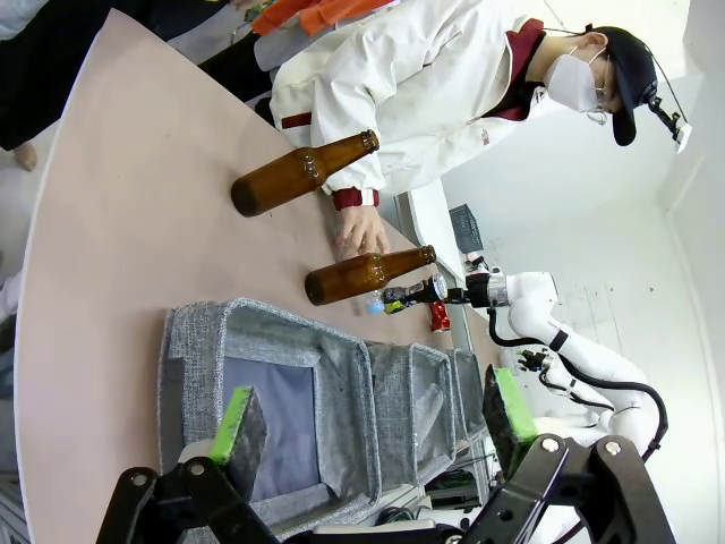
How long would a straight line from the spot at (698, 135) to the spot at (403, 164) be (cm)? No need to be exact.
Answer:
Approximately 285 cm.
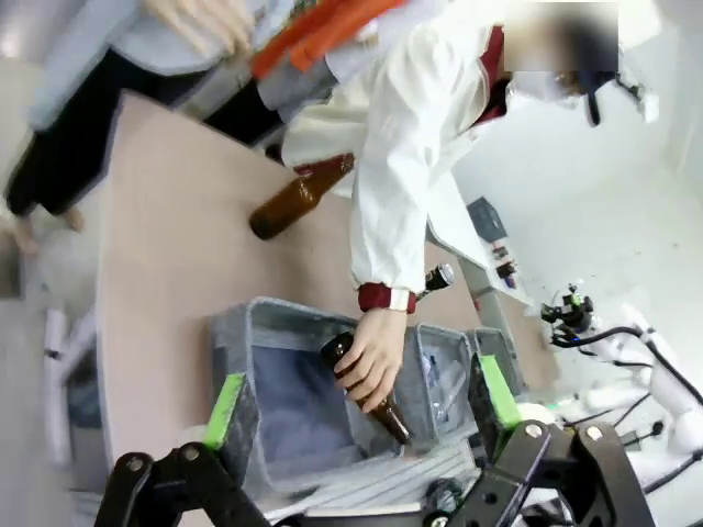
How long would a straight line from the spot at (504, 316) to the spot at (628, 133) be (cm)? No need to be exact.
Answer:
Approximately 210 cm.
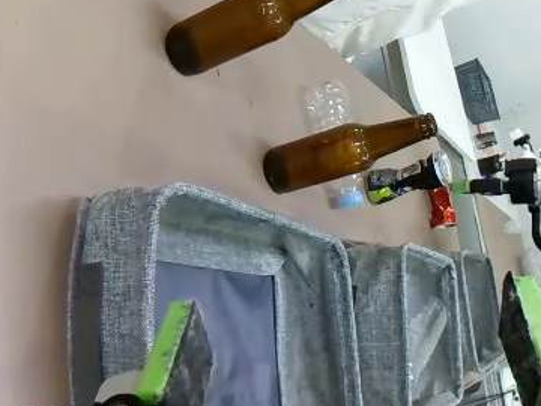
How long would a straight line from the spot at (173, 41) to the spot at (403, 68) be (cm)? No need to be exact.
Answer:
Approximately 93 cm.
